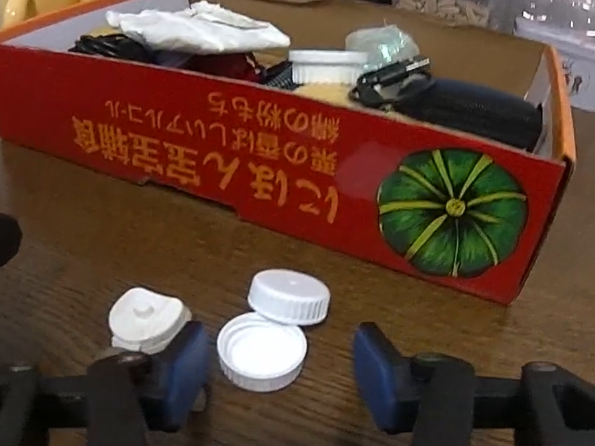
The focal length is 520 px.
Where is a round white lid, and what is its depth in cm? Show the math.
Location: (289, 298)
Edge pixels: (249, 288), (328, 306)
Span in pixels = sqrt((328 - 249)^2 + (306 - 288)^2) = 81 px
Real span ≈ 3.0 cm
Distance from the camera = focal length * real span / span in pixels = 520 * 3.0 / 81 = 19.3 cm
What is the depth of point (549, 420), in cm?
6.8
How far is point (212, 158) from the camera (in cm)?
23.2
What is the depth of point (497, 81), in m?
0.37
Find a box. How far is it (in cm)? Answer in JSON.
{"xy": [458, 210], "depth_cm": 19.1}
